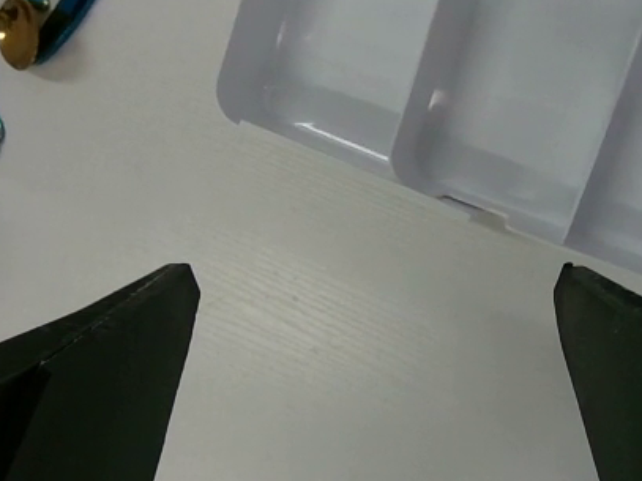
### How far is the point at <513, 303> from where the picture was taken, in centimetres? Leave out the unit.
29.4

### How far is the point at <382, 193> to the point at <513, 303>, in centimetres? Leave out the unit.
8.3

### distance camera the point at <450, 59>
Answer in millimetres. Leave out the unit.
283

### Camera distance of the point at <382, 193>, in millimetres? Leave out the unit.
312

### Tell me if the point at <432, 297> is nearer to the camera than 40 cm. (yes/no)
yes

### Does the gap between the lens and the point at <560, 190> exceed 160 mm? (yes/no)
yes

